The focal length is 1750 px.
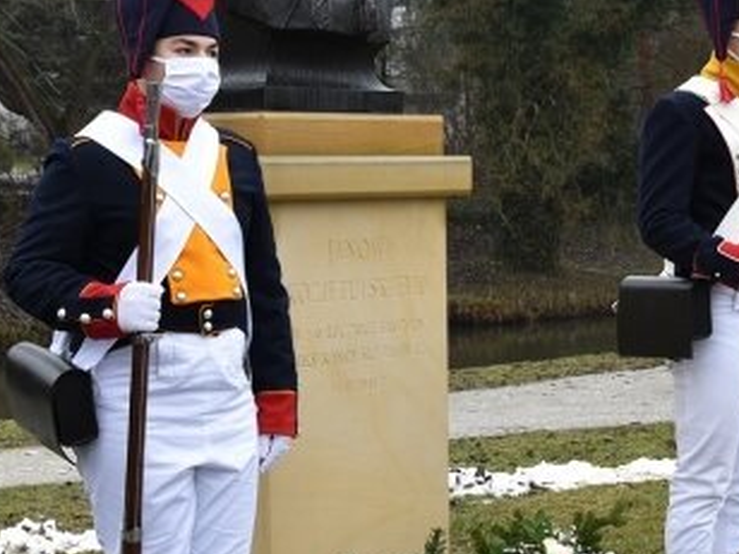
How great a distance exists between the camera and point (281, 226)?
540cm

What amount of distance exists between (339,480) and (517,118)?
82.1 ft

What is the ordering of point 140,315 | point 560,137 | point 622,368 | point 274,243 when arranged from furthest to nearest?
point 560,137 > point 622,368 > point 274,243 > point 140,315

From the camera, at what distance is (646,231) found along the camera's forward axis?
559cm

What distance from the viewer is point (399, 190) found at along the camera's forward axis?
18.5 ft

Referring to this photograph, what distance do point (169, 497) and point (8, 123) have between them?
95.5 feet

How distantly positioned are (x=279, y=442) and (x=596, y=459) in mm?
6972

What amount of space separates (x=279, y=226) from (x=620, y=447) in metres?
7.07

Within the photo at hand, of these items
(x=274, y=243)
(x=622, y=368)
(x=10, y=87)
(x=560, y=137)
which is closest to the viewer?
(x=274, y=243)

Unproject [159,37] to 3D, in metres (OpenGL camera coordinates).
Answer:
(-0.54, 0.62, -4.56)

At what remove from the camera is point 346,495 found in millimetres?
5622

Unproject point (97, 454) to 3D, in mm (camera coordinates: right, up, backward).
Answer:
(-705, -462, -4643)

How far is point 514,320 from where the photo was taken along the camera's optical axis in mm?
29884

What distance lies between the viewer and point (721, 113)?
557 cm

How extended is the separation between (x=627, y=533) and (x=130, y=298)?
15.9ft

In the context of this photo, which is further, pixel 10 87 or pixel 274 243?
pixel 10 87

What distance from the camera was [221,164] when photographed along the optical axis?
476 cm

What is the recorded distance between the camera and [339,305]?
5.56m

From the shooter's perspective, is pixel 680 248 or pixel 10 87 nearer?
pixel 680 248

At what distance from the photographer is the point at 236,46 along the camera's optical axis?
18.7ft

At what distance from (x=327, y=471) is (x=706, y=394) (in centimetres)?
124

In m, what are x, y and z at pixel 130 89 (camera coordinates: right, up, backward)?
(-0.62, 0.49, -4.66)
